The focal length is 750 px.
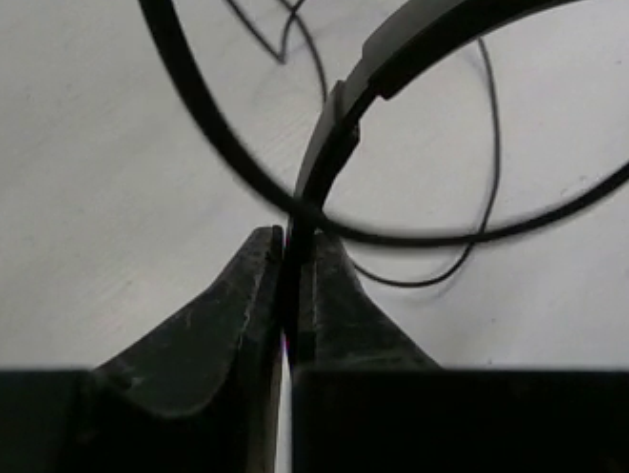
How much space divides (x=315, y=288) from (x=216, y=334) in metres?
0.022

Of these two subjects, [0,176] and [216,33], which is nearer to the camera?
[0,176]

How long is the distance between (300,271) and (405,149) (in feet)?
0.821

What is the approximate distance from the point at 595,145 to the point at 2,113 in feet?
0.957

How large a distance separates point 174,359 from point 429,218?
0.936 feet

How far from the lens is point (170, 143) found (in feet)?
1.133

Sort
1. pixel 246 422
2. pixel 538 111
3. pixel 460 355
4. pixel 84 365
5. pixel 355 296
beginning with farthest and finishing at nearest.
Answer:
pixel 538 111, pixel 460 355, pixel 84 365, pixel 355 296, pixel 246 422

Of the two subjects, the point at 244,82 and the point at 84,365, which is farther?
the point at 244,82

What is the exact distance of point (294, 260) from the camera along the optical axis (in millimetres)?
130

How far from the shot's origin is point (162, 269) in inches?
13.17

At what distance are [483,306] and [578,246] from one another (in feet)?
0.197

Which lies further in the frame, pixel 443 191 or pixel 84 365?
pixel 443 191

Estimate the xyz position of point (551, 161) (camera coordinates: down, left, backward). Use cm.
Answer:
(-3.9, -12.1, -37.9)

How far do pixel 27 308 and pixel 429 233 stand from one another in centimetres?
18.4

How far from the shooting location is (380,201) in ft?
1.177

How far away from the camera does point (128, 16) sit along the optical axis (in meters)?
0.353

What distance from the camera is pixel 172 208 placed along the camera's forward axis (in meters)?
0.340

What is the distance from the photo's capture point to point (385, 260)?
354 millimetres

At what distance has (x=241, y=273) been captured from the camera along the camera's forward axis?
0.394 ft

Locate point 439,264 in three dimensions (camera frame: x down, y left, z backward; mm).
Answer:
(13, -59, -358)

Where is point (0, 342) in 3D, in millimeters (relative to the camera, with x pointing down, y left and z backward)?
(43, 130, -317)

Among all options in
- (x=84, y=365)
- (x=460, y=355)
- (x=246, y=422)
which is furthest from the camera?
(x=460, y=355)

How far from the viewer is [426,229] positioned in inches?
14.18
